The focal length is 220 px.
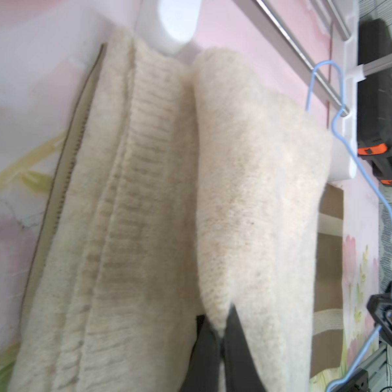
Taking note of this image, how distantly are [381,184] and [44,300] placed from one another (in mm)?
872

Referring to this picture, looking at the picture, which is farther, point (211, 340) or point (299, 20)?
point (299, 20)

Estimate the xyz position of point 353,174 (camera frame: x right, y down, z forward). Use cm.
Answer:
(28.6, -3.6, 36.6)

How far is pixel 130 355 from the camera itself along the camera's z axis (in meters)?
0.137

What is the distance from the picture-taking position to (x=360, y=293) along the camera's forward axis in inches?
18.77

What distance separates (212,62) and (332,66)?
428 mm

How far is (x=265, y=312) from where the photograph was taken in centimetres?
9.5

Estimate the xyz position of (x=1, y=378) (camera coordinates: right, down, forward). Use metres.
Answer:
(-0.105, 0.094, 0.136)

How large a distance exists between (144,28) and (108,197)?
12.5 cm

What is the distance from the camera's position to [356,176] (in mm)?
501

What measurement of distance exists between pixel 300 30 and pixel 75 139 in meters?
0.405

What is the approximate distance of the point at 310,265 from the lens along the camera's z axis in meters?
0.156

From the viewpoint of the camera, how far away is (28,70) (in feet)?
0.483

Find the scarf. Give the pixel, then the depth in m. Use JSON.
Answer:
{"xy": [251, 189], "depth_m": 0.099}

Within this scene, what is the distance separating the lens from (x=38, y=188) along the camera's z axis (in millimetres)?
148

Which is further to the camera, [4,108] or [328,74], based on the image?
[328,74]

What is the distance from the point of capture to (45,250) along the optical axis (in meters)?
0.147

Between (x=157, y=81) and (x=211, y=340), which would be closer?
(x=211, y=340)
